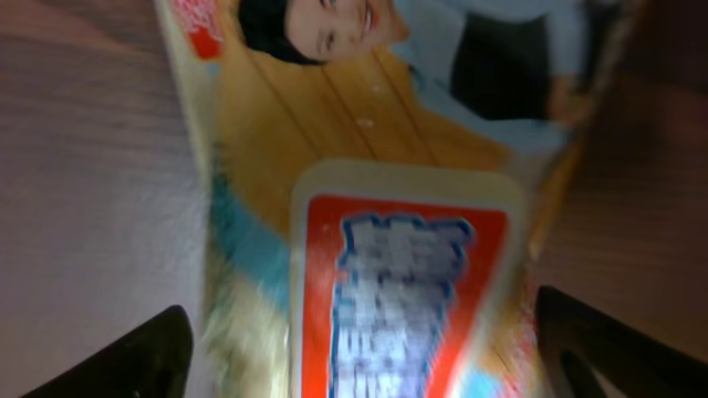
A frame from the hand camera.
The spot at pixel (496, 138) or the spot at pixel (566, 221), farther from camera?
the spot at pixel (566, 221)

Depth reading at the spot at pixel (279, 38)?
6.6 centimetres

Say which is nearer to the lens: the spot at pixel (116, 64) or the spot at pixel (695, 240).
the spot at pixel (116, 64)

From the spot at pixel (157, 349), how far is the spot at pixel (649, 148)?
16.5 centimetres

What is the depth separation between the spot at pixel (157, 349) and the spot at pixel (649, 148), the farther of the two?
4.3 centimetres

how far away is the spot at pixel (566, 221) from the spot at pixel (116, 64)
15.9 centimetres

